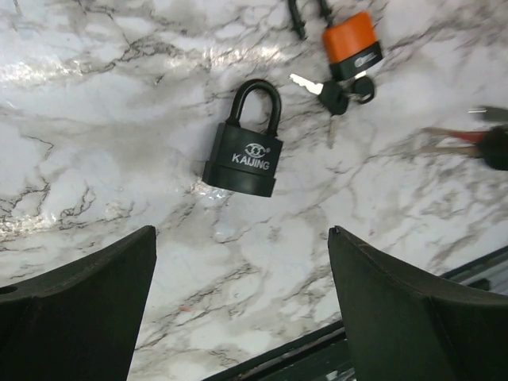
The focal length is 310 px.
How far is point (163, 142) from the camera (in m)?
0.231
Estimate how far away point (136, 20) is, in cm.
20.1
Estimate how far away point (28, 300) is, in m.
0.066
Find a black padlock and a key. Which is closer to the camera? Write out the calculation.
Black padlock: at (242, 163), depth ≈ 23.4 cm
Key: at (332, 97), depth ≈ 27.1 cm
Comparison: 23.4 < 27.1
Closer: black padlock
